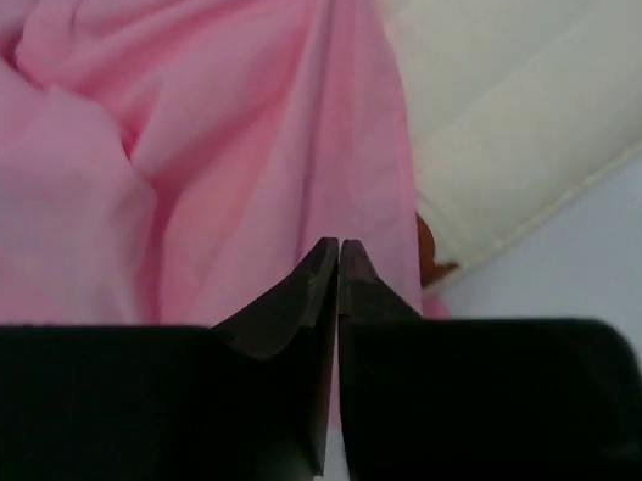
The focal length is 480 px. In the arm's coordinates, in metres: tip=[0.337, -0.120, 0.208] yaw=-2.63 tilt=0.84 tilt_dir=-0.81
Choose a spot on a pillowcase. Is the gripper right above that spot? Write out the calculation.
Pillowcase: pixel (208, 116)
Spot straight below the gripper: (406, 207)
Offset right in the image ≈ -0.115 m
Offset up in the image ≈ 0.053 m
Image right, in the arm's axes = (cos(yaw), sin(yaw)) = (cos(-2.63), sin(-2.63)) = (-0.872, -0.490)
Image up, in the arm's axes = (-sin(yaw), cos(yaw)) = (0.490, -0.872)
Move = offset right × image right + offset up × image up = -0.115 × (-0.872, -0.490) + 0.053 × (0.490, -0.872) = (0.126, 0.010) m
Target = tip + move = (0.337, -0.120) + (0.126, 0.010) = (0.463, -0.110) m
Length of the move = √(0.126² + 0.010²) = 0.126 m
Lined up (within 0.02 m)? 0.126 ≥ 0.02, so no
